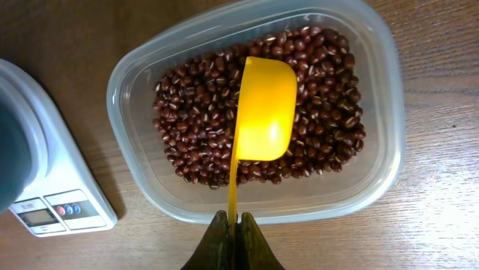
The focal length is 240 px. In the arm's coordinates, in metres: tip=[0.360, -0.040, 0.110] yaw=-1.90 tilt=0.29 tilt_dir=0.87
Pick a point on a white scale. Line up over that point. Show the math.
White scale: pixel (62, 206)
Going straight down, the gripper lands at: (276, 132)
Error right in the picture ≈ -0.241 m
Error up in the picture ≈ -0.107 m
Picture right, in the arm's axes = (cos(yaw), sin(yaw)) = (cos(-1.90), sin(-1.90)) = (-0.323, -0.946)
Picture up, in the arm's axes = (-sin(yaw), cos(yaw)) = (0.946, -0.323)
Move = error right × picture right + error up × picture up = -0.241 × (-0.323, -0.946) + (-0.107) × (0.946, -0.323) = (-0.023, 0.263) m
New position = tip + move = (0.360, -0.040) + (-0.023, 0.263) = (0.337, 0.223) m
Distance to move = √((-0.023)² + 0.263²) = 0.264 m
Already lined up (within 0.02 m)? 0.264 ≥ 0.02, so no
